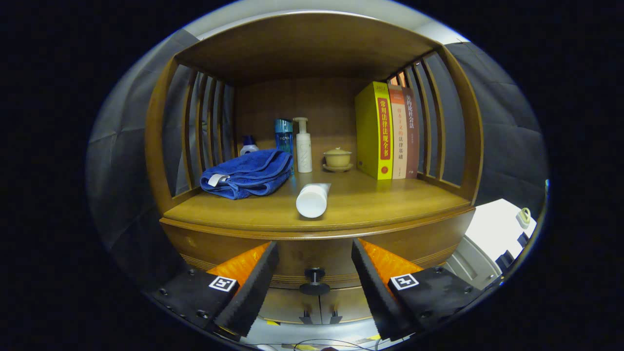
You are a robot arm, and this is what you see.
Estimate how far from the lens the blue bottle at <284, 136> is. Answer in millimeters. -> 435 mm.
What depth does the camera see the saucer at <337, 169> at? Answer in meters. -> 0.437 m.
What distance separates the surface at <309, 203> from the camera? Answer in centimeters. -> 18.2 cm.
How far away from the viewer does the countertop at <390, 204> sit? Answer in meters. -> 0.219 m.
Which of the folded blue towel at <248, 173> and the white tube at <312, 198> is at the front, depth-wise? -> The white tube.
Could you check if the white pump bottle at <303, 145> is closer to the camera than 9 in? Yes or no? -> No.
